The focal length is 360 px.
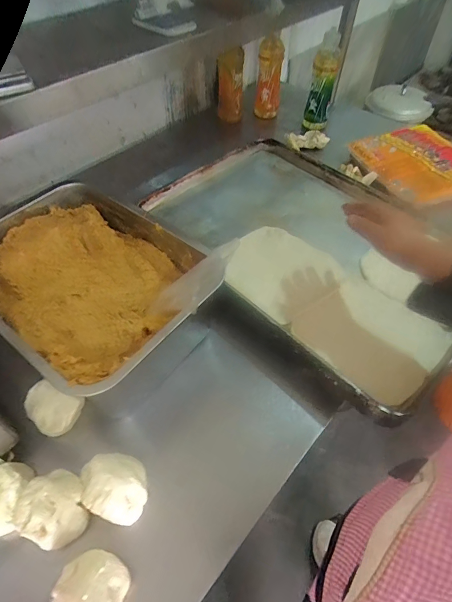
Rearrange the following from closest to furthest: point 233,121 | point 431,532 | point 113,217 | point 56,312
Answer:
point 431,532
point 56,312
point 113,217
point 233,121

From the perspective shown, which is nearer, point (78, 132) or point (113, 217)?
point (113, 217)

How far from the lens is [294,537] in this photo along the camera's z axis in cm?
112.7

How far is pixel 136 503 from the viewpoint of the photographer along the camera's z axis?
43.1 cm

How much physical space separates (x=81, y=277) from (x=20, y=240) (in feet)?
0.371

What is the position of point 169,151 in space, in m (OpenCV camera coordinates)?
(-0.163, -0.431, 1.024)

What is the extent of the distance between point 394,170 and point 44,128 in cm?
78.9

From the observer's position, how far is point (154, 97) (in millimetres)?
931

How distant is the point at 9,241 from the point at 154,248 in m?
0.214

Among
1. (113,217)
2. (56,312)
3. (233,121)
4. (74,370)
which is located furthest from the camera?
(233,121)

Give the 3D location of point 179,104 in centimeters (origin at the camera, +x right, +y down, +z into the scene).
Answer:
(-13.1, -55.6, 100.4)

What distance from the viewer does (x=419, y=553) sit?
0.658ft

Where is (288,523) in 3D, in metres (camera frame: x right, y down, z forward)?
(0.200, 0.714, 1.141)

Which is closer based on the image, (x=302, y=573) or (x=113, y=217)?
(x=113, y=217)

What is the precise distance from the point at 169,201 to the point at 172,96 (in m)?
0.431

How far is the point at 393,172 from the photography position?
2.712ft

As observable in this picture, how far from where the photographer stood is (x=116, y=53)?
25.11 inches

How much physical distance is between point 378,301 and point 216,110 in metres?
0.755

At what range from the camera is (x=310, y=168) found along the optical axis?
0.791m

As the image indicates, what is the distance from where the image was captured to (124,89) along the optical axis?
84.6 centimetres

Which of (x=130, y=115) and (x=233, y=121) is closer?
(x=130, y=115)

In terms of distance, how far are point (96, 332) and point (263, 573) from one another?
3.265ft

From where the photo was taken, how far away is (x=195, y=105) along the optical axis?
3.331 feet
